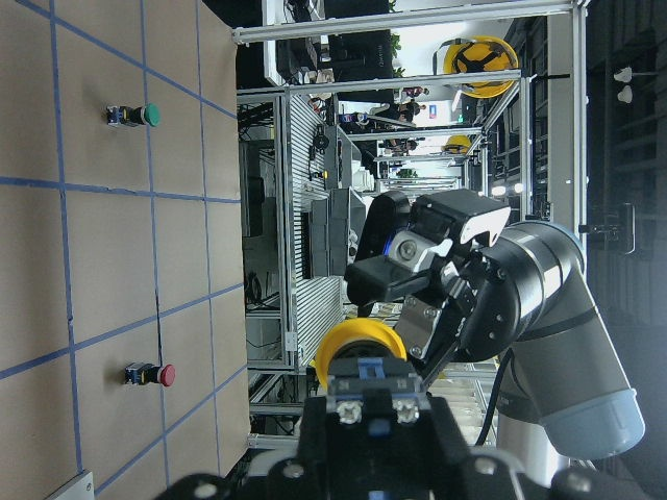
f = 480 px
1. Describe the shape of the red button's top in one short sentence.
The red button's top is round.
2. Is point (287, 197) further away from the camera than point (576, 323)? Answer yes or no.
yes
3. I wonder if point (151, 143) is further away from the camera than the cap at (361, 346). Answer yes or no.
yes
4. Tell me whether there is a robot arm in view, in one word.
Yes
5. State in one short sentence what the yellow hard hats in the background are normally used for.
They are normally worn to protect the head from injury.
